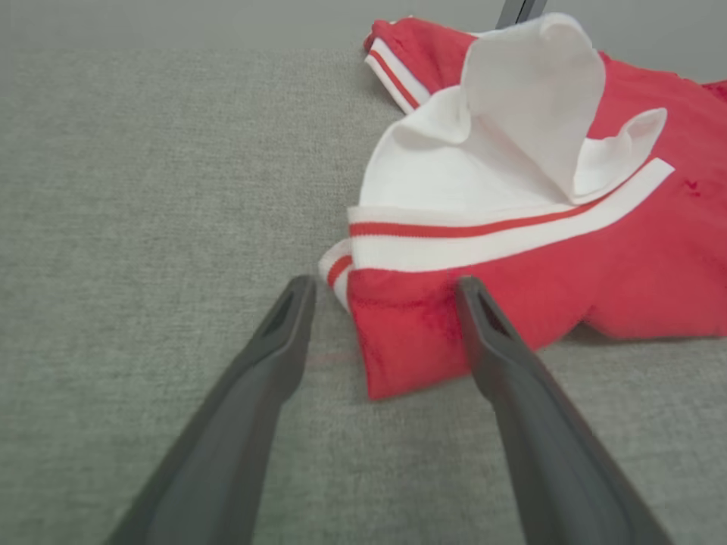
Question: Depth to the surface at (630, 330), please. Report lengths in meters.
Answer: 0.116

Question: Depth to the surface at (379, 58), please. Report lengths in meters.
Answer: 0.188

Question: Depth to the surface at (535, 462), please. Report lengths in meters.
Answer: 0.059

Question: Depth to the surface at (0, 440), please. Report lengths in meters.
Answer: 0.093

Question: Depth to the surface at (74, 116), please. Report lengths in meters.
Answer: 0.167

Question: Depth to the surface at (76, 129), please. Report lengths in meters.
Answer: 0.162

